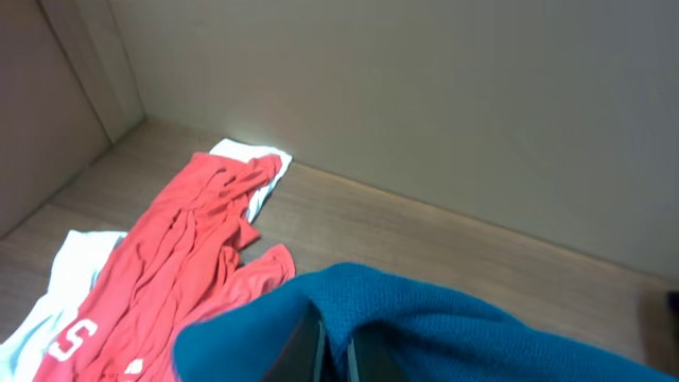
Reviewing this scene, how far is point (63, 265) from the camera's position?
51.2cm

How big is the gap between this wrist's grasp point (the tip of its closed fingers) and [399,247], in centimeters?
55.8

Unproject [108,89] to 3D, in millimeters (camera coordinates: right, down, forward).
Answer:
(-451, -199, 665)

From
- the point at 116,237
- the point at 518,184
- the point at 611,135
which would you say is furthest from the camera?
the point at 518,184

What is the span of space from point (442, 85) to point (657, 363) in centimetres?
57.5

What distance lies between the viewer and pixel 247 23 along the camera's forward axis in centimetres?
53.9

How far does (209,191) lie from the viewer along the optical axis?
619mm

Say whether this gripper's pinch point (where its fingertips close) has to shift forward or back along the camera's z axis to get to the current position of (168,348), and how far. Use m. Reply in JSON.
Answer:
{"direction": "forward", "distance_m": 0.356}

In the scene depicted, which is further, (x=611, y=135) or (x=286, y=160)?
(x=286, y=160)

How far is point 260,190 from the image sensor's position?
0.658 m

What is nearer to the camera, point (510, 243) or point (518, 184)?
point (518, 184)

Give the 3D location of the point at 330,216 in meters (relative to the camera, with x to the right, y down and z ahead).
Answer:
(-0.018, 0.048, 0.662)

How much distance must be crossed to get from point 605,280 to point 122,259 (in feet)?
2.798

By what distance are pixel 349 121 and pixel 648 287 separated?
0.660 metres

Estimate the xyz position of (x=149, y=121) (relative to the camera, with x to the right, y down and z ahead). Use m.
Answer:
(-0.429, -0.158, 0.768)

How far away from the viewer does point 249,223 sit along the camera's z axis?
0.610m

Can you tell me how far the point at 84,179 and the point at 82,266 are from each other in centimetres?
20.9

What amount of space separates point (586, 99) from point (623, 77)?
4.4 centimetres

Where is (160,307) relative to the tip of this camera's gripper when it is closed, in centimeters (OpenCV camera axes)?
(-25.0, 12.8, 38.3)

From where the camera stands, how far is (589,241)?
65.9 cm

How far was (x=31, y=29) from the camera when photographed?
0.509m

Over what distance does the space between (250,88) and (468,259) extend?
514 millimetres

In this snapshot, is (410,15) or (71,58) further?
(71,58)

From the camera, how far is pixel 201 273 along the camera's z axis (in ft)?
1.676

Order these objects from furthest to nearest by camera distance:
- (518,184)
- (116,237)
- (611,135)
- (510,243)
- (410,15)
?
(510,243), (518,184), (116,237), (611,135), (410,15)

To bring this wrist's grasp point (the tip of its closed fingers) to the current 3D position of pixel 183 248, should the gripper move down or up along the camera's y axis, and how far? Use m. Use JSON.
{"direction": "down", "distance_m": 0.056}

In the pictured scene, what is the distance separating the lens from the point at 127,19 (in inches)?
23.78
